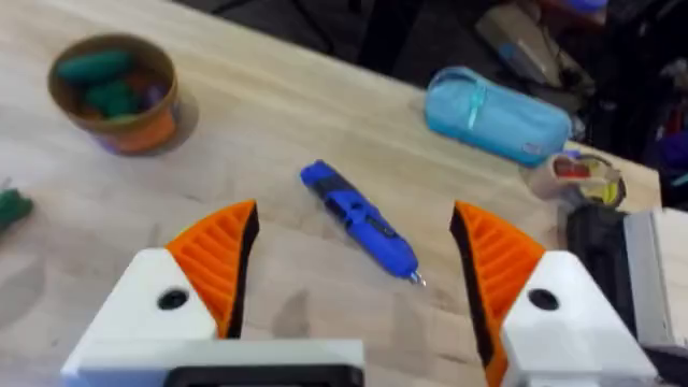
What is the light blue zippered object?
A pouch
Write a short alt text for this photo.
A robot gripper with orange fingers hovers over a blue tool on a wooden table.
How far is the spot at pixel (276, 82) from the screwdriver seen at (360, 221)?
279 mm
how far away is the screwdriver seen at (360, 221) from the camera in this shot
506 mm
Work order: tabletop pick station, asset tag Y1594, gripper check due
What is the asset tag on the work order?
Y1594
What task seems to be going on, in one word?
Grasping
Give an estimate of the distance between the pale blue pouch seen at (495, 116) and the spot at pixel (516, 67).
1425 mm
